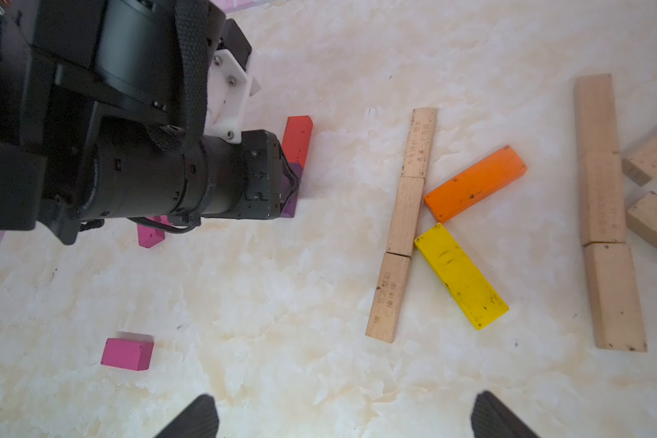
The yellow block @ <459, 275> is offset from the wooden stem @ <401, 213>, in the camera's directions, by 4.4 centimeters to the right, 5.4 centimeters down and 3.0 centimeters back.
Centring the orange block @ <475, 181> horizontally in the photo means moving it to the left.
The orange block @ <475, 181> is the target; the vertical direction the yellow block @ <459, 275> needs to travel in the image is up.
